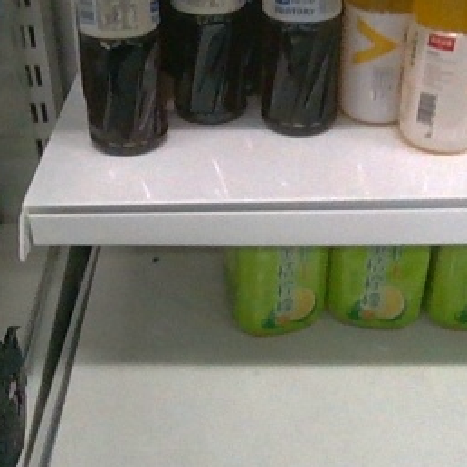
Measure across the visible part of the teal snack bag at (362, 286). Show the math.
True span ≈ 9.7 cm
Endpoints: (328, 286), (424, 286)
Span in the image = 424 - 328 = 96 px
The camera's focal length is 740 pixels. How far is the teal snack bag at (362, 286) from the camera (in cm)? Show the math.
Depth = focal length * true span / span in the image = 740 * 9.7 / 96 = 74.8 cm
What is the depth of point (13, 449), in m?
0.098
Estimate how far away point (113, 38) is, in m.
0.538
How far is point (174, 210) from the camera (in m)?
0.531
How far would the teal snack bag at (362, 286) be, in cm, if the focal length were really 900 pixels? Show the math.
Depth = focal length * true span / span in the image = 900 * 9.7 / 96 = 90.9 cm
